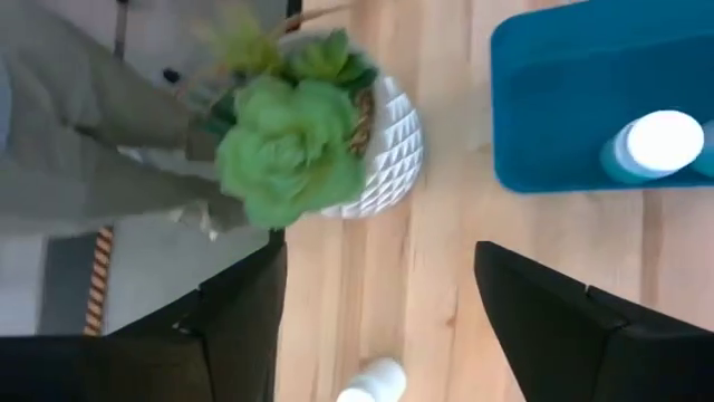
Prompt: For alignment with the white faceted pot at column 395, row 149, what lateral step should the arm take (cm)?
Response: 1.7 cm to the right.

